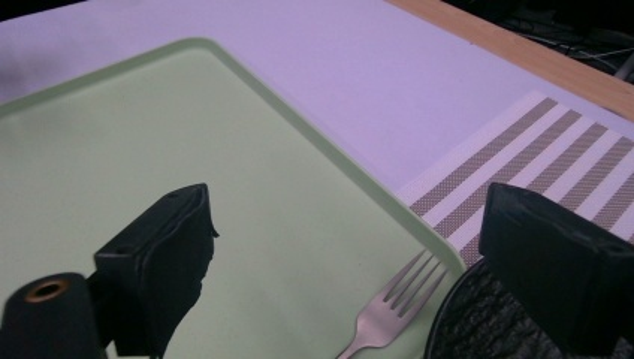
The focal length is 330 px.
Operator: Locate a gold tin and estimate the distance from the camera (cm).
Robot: The camera can't see the gold tin from here.
